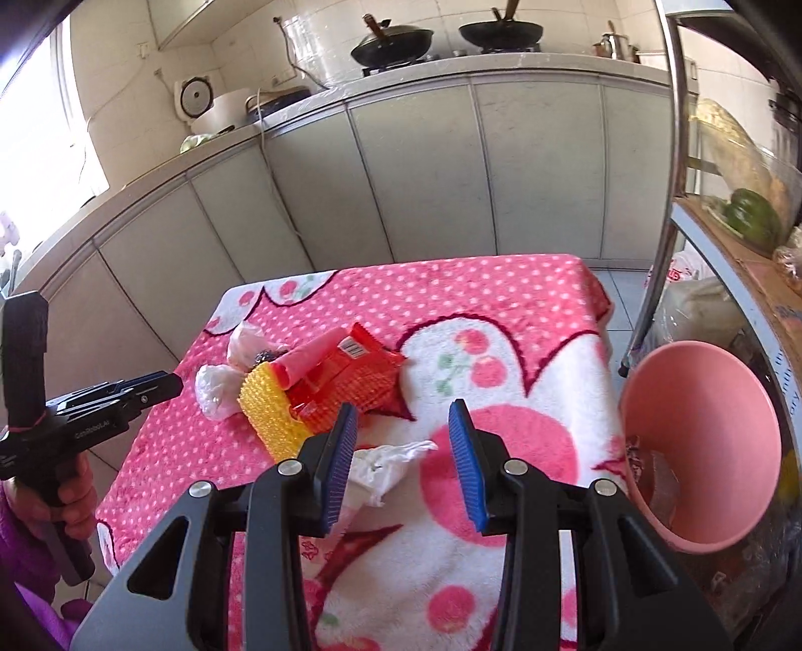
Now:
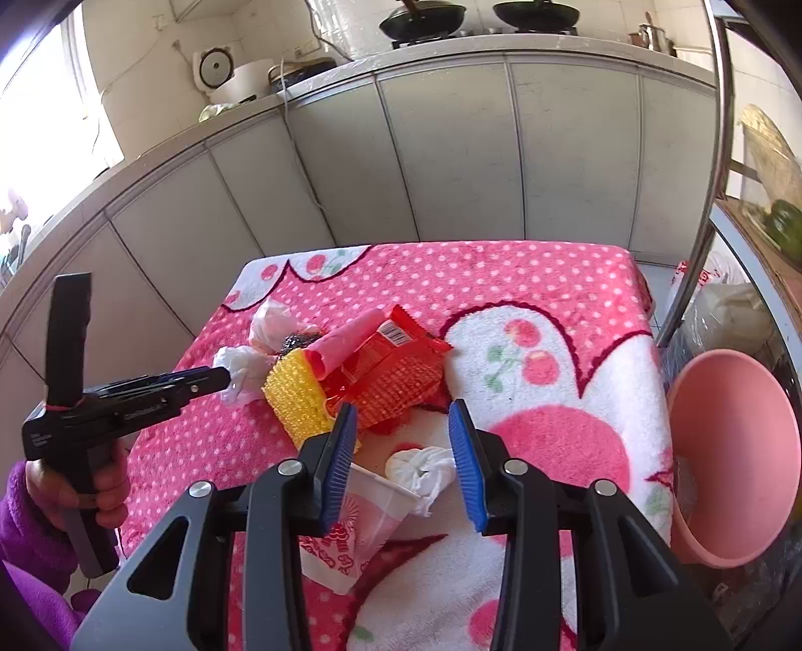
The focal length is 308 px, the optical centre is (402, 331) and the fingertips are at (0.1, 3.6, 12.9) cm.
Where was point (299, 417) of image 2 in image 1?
[267, 421]
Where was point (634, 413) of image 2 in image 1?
[579, 407]
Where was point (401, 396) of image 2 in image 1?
[358, 402]
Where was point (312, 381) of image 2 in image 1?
[277, 389]
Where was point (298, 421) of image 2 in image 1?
[267, 425]
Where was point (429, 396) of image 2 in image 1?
[384, 402]
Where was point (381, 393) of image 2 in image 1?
[340, 400]
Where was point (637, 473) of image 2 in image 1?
[584, 463]
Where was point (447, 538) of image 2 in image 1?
[403, 528]
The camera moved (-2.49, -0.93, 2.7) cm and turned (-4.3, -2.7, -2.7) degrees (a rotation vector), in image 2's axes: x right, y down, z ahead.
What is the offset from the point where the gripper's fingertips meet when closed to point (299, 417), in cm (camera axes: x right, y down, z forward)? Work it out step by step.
Same point in image 1: (267, 421)
Lens distortion: too large to triangulate
Depth ≈ 18.3 cm
Right of the camera ≈ -6.6 cm
Down from the camera ≈ 5.5 cm
Offset = (right, down, depth) - fingertips = (-6.6, 5.5, 18.3) - (0.1, 3.6, 12.9) = (-6.7, 1.9, 5.4) cm
Would closing now pinch that exact spot? no
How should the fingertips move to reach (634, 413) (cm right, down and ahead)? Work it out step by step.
Same point in image 1: (579, 407)
Lens distortion: too large to triangulate
Depth ≈ 16.3 cm
Right of the camera ≈ 16.0 cm
Down from the camera ≈ 5.7 cm
Offset = (right, down, depth) - fingertips = (16.0, 5.7, 16.3) - (0.1, 3.6, 12.9) = (15.9, 2.1, 3.4) cm
Would closing now pinch that exact spot? no
